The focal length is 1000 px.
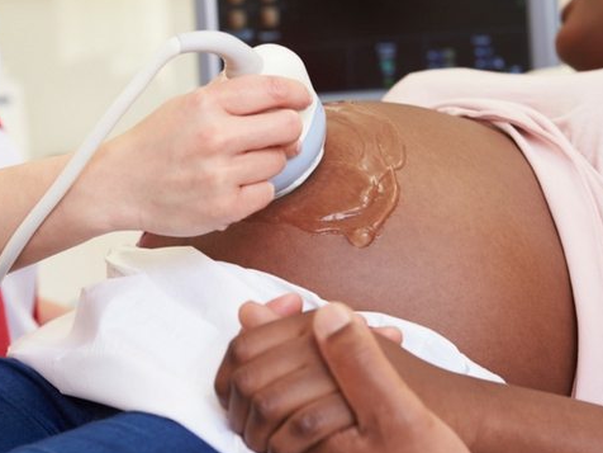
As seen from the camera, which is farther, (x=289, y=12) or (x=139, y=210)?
(x=289, y=12)

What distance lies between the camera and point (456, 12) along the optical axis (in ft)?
6.17

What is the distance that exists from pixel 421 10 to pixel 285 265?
1190 mm

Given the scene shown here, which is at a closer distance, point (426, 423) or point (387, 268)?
point (426, 423)

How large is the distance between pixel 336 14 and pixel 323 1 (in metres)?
0.03

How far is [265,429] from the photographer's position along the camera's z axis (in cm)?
61

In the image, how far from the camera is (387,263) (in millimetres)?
782

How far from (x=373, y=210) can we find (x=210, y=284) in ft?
0.50

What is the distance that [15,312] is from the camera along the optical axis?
1350mm

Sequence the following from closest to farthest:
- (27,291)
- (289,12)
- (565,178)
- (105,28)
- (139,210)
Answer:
(139,210) → (565,178) → (27,291) → (289,12) → (105,28)

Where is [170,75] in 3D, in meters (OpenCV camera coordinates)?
(-0.34, -0.39, 2.60)

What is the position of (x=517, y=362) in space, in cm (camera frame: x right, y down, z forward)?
(17, 11, 79)

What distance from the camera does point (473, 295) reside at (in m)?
0.79

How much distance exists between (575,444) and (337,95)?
1.26 meters

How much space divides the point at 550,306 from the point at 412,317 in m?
0.13

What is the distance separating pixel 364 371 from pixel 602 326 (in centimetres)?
33

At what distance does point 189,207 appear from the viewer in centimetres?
69

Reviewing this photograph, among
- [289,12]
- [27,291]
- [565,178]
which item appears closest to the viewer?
[565,178]

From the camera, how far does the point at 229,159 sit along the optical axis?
672 mm

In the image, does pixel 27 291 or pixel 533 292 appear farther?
pixel 27 291

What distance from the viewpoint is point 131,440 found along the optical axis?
1.95ft

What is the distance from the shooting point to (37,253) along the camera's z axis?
78cm

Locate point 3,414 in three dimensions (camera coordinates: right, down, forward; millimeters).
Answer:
(-226, 142, 763)
